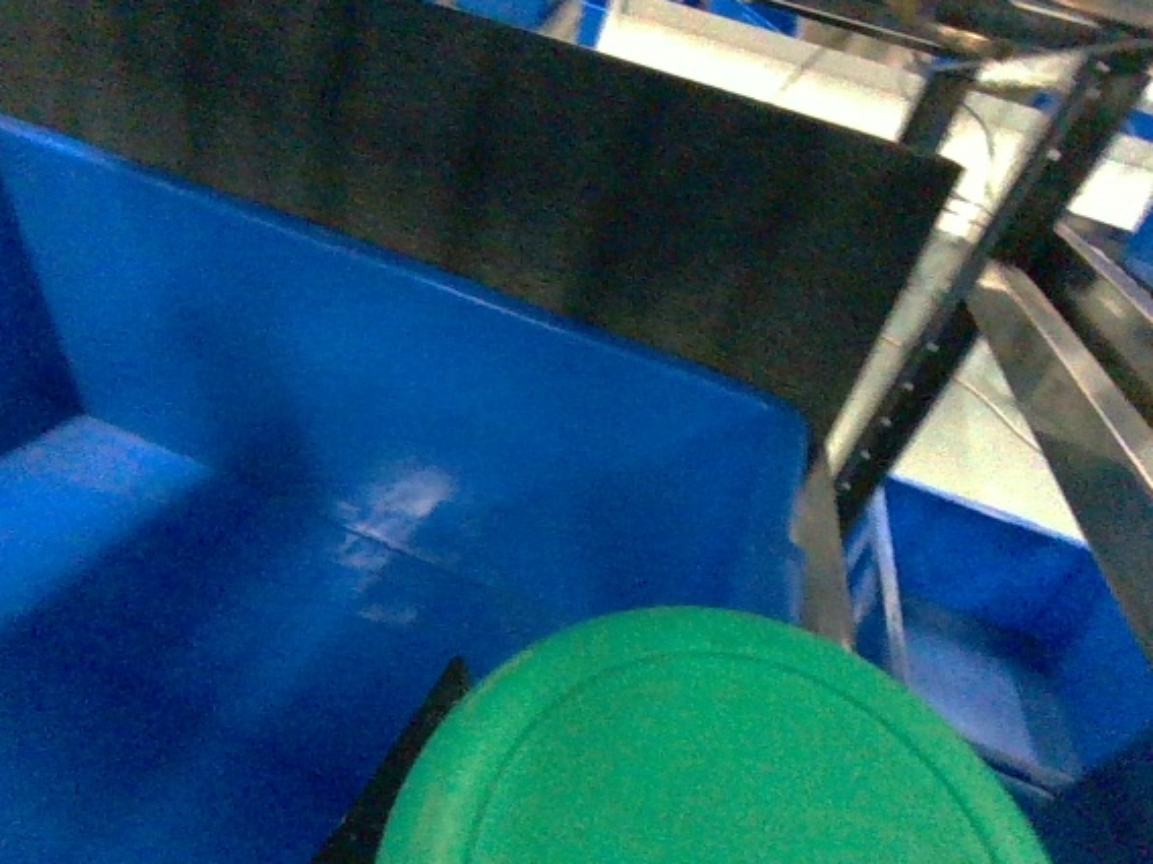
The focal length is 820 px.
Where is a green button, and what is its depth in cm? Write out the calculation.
Location: (564, 779)
Opposite edges: (403, 789), (1001, 789)
Size in the image = 1001 - 403 = 598 px
True size ≈ 6.0 cm
Depth = focal length × true size / size in the image = 820 × 6.0 / 598 = 8.2 cm
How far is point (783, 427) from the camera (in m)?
0.35
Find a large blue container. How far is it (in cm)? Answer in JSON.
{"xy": [206, 464], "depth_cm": 49.9}
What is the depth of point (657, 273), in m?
0.37
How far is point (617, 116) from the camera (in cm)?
34.7
